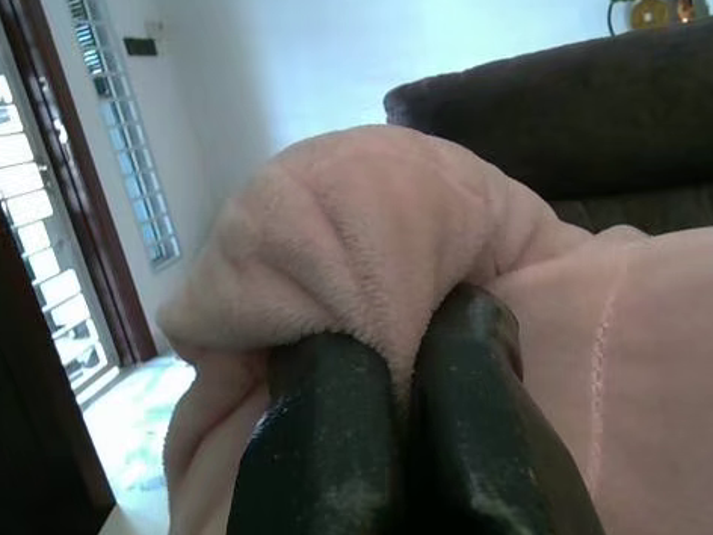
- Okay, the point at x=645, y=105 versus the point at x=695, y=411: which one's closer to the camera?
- The point at x=695, y=411
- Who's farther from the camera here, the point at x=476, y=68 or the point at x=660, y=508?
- The point at x=476, y=68
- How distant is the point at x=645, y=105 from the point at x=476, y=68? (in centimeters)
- 22.9 cm
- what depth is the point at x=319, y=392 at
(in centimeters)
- 6.6 cm
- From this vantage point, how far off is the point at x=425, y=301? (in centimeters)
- 8.0 cm
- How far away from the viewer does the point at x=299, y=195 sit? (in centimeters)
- 8.2 cm
